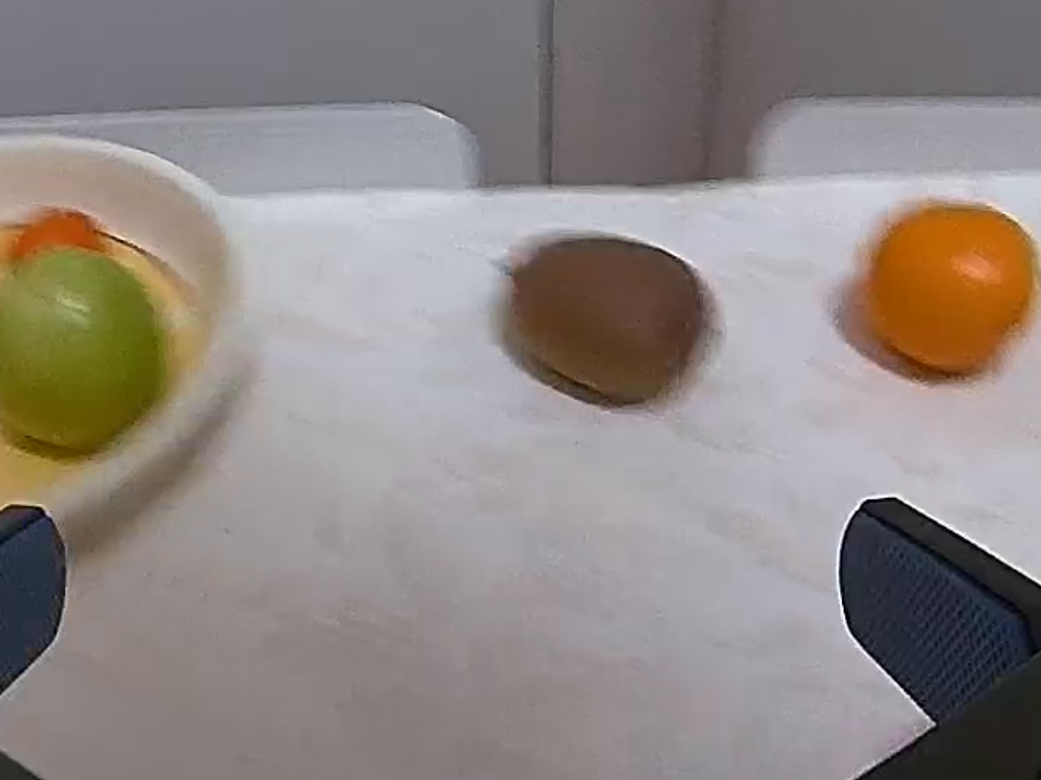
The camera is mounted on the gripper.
Wiping the photo from its right edge toward its left edge, which gets reached sooner, the big round fruit @ <75, 356> or the kiwi?
1: the kiwi 2: the big round fruit
1
If the kiwi were packed so it is in the same image column as the big round fruit @ <75, 356>, would that mean pushing it right?
1: no 2: yes
1
